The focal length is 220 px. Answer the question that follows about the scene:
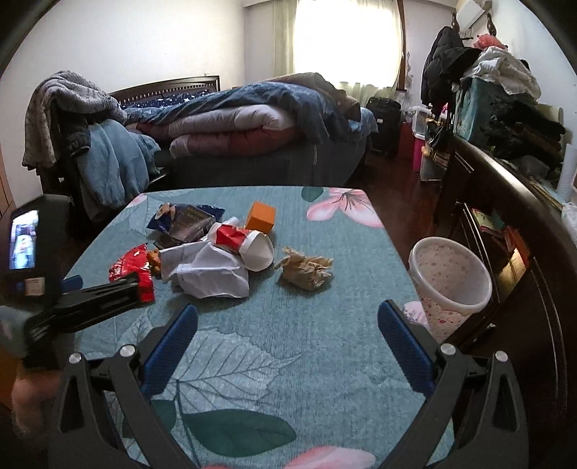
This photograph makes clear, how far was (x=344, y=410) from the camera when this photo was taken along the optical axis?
0.141 m

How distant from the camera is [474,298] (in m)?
0.374

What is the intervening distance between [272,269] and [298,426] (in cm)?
18.7

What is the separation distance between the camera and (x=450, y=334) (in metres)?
0.376

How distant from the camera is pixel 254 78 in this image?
2.798 m

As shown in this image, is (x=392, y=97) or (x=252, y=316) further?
(x=392, y=97)

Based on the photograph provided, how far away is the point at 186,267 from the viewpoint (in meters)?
0.221

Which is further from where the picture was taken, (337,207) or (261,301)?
(337,207)

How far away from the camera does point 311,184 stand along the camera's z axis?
80.4cm

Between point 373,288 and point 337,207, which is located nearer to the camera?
point 373,288

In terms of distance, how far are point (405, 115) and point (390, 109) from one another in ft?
0.910

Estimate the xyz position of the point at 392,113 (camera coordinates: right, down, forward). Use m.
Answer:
(1.229, -1.511, 2.137)

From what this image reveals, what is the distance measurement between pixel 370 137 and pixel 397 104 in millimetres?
857

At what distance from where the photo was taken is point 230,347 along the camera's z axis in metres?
0.192

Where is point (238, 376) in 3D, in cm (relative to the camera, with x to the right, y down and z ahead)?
(-4.6, 12.3, 16.9)

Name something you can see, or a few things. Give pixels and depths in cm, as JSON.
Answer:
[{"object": "orange box", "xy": [260, 215], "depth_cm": 30.6}, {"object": "worktop", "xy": [289, 325], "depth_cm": 21.4}, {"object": "white cup", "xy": [258, 248], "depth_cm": 25.5}, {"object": "brown paper wad", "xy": [304, 270], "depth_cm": 24.1}]

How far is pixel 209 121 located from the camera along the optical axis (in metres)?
0.667

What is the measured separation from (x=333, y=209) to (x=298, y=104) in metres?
0.371
